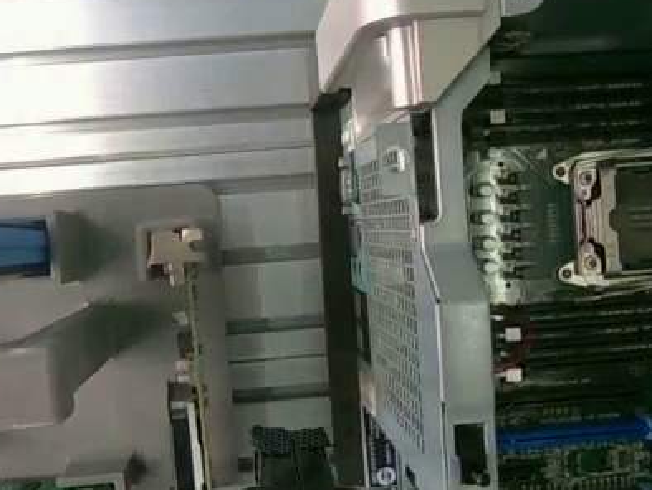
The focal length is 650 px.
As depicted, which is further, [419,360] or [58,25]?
[58,25]

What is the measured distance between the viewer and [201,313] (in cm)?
35.9

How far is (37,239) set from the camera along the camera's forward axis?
297mm

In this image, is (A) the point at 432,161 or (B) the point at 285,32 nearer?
(A) the point at 432,161

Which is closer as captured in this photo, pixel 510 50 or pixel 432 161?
pixel 432 161

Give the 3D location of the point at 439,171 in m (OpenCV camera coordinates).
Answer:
(0.037, -0.025, 0.223)

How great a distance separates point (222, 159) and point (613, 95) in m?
0.217

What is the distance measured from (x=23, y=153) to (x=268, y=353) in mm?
178

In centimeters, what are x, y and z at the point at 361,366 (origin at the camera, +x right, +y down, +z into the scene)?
(1.8, 6.4, 34.7)

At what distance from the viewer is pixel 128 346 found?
1.158 ft

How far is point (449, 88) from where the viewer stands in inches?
8.70

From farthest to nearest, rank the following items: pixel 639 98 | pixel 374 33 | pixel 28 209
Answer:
pixel 639 98 → pixel 28 209 → pixel 374 33

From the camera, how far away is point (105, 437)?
0.352 meters

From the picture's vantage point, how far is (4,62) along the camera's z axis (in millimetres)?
348

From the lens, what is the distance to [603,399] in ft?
1.224

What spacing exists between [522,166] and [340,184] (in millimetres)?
100

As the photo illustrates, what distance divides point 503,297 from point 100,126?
0.797 feet

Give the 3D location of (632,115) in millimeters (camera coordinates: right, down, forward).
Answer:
(167, -71, 372)

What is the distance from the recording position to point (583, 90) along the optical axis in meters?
0.368

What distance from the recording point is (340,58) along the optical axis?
0.255 meters

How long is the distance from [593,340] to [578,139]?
0.362ft

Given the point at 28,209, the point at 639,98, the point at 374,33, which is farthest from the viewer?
the point at 639,98

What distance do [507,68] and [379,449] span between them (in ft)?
0.717
